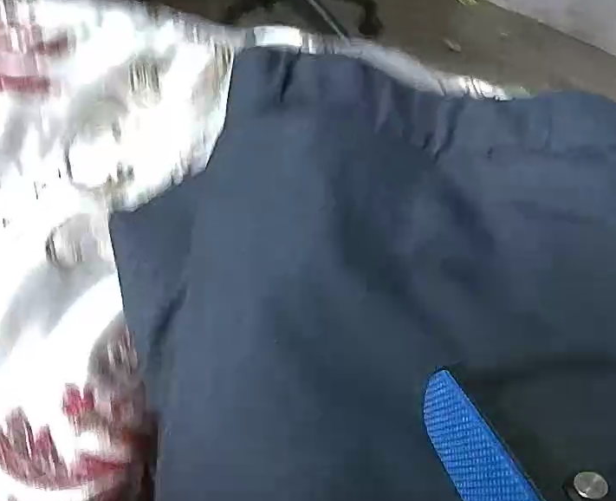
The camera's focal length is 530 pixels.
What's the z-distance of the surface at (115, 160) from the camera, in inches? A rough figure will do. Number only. 11
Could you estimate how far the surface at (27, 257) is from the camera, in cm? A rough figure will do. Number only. 22
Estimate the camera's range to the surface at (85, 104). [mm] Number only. 279
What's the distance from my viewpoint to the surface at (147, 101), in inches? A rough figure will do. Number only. 12
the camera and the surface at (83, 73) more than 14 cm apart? Yes
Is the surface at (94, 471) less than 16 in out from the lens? Yes
